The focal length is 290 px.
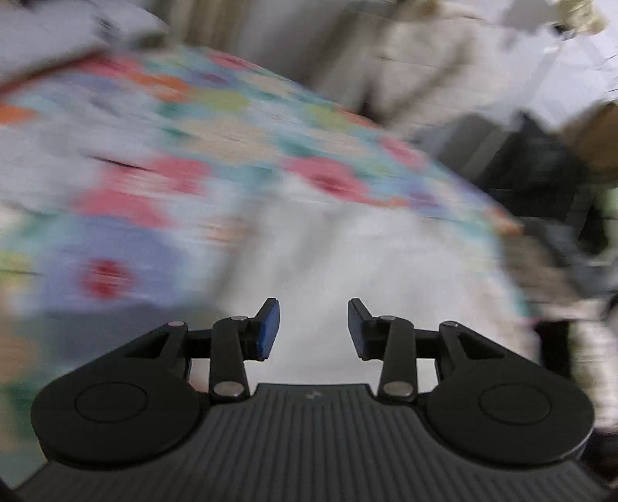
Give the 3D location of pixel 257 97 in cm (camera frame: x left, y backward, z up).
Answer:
(13.2, -62.3, 34.5)

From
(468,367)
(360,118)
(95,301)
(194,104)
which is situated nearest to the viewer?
(468,367)

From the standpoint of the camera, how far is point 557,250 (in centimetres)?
46.9

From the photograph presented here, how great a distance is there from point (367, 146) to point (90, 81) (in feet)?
2.201

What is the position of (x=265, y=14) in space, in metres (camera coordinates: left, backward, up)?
(0.240, -1.143, 1.172)

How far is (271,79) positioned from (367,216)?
22.46 inches

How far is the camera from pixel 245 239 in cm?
33.2

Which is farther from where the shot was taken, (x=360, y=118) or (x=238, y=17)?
(x=238, y=17)

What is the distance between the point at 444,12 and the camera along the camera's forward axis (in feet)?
2.073

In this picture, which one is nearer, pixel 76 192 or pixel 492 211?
pixel 76 192

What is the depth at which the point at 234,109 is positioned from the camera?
1.760 feet

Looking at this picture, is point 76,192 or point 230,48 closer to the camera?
point 76,192

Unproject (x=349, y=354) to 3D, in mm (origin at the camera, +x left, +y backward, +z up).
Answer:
(-36, -264, -110)

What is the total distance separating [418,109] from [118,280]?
100.3 cm

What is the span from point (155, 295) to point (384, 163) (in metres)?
0.569

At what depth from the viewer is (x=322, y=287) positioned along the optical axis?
0.311 m

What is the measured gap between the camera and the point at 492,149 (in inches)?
41.92

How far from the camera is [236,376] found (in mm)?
67

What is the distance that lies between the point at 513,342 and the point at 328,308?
0.408 meters

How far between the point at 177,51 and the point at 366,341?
0.936 meters

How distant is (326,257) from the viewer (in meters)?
0.349

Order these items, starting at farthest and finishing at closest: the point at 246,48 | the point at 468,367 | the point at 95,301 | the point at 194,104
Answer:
the point at 246,48 → the point at 194,104 → the point at 95,301 → the point at 468,367

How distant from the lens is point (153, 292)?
24.2 centimetres
